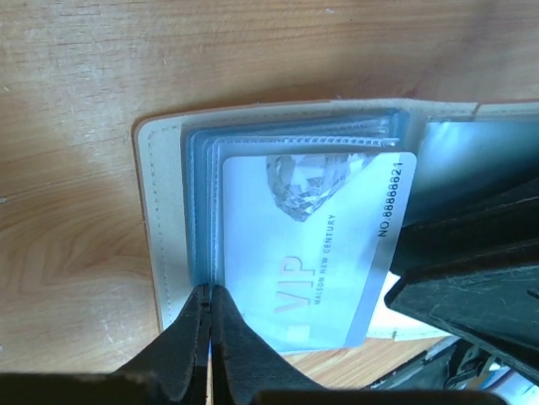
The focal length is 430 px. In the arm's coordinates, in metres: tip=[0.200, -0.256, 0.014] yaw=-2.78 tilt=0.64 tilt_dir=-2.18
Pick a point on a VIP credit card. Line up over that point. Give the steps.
VIP credit card: at (312, 204)
Spot straight below the gripper: (194, 278)
Offset right in the picture ≈ 0.024 m
Offset up in the picture ≈ 0.036 m
Picture right, in the arm's axes = (cos(yaw), sin(yaw)) = (cos(-2.78), sin(-2.78)) = (-0.935, -0.354)
Picture up, in the arm's axes = (-sin(yaw), cos(yaw)) = (0.354, -0.935)
Move = offset right × picture right + offset up × picture up = 0.024 × (-0.935, -0.354) + 0.036 × (0.354, -0.935) = (-0.010, -0.042) m
Target = tip + move = (0.200, -0.256) + (-0.010, -0.042) = (0.190, -0.298) m
Distance to move = √((-0.010)² + (-0.042)²) = 0.043 m
Lined up to begin with (within 0.02 m)? 0.043 ≥ 0.02, so no
